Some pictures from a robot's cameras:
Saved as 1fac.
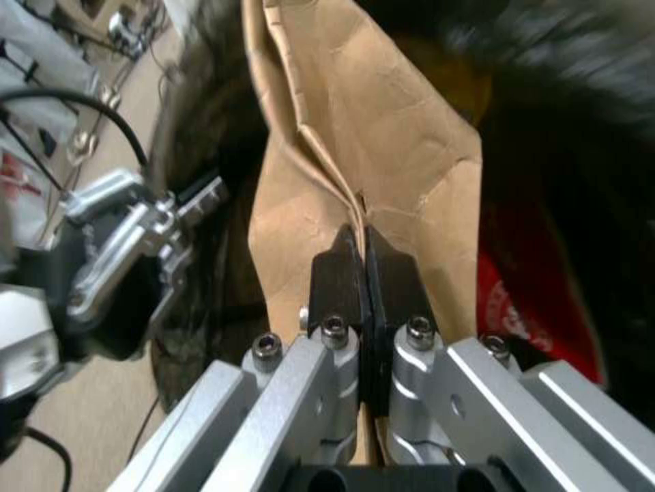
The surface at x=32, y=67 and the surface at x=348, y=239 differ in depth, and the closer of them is the surface at x=348, y=239.
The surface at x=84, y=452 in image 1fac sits 1.05 meters from the camera.
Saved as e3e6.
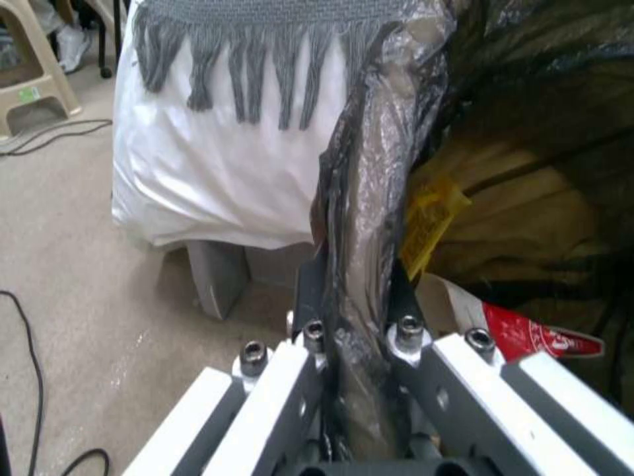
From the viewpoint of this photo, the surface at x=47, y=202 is 1.02 meters away.
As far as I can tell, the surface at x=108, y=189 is 1.07 meters from the camera.
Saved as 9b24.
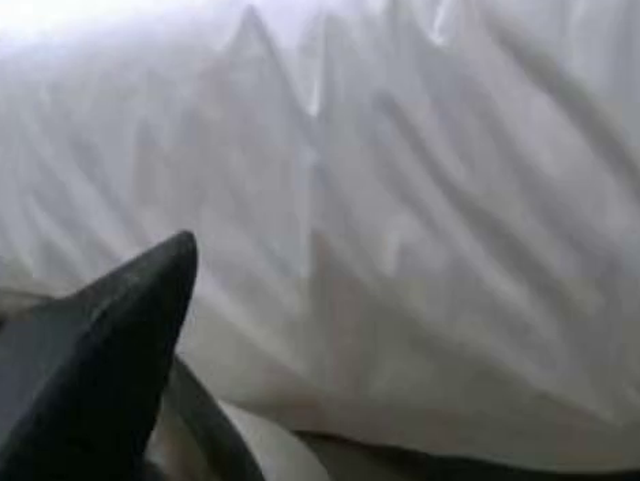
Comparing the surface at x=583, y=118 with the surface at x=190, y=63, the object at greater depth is the surface at x=190, y=63.
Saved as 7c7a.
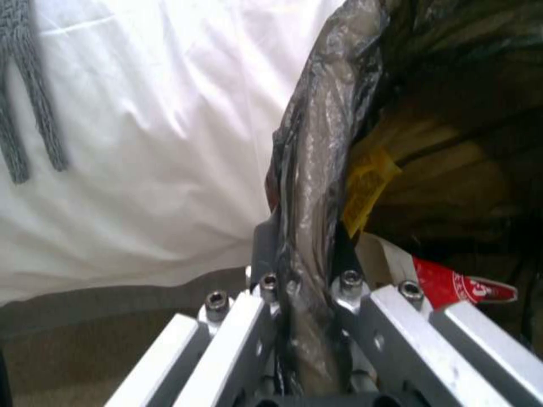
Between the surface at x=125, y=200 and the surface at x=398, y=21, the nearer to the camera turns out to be the surface at x=398, y=21.
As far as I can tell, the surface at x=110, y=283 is 0.38 meters from the camera.
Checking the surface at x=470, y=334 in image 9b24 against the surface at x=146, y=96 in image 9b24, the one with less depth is the surface at x=470, y=334 in image 9b24.
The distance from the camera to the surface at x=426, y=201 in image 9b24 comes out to 0.34 meters.
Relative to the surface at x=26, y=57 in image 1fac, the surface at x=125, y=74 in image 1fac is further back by 0.33 meters.
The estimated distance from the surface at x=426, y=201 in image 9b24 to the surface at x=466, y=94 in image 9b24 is 0.05 meters.
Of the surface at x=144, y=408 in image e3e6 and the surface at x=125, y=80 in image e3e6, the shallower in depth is the surface at x=125, y=80 in image e3e6.
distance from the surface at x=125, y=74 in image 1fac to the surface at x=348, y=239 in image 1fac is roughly 2.18 meters
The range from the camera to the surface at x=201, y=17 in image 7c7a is 0.25 meters.
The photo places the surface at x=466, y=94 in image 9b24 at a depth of 0.31 meters.
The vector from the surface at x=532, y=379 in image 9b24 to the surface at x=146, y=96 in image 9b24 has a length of 0.26 meters.
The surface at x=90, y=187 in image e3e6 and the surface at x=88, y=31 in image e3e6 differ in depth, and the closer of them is the surface at x=90, y=187 in image e3e6.
